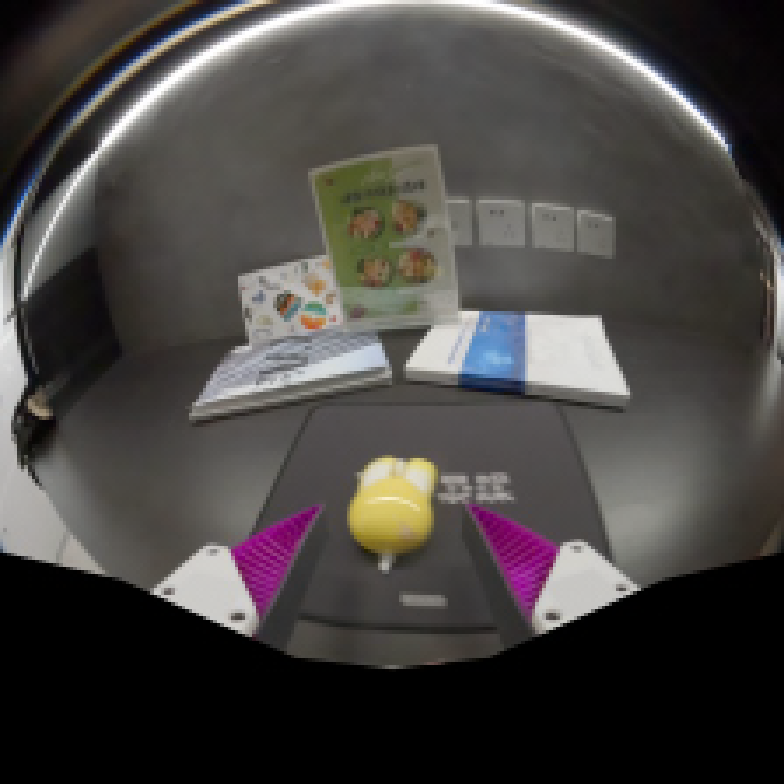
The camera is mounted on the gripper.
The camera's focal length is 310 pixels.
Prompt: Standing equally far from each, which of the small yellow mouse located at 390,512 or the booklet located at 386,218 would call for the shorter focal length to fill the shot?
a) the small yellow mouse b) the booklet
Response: b) the booklet

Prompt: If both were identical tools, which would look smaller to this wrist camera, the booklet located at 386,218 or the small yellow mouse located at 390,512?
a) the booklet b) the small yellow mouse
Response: a) the booklet

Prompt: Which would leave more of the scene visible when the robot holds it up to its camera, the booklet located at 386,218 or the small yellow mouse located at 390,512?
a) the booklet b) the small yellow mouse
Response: b) the small yellow mouse

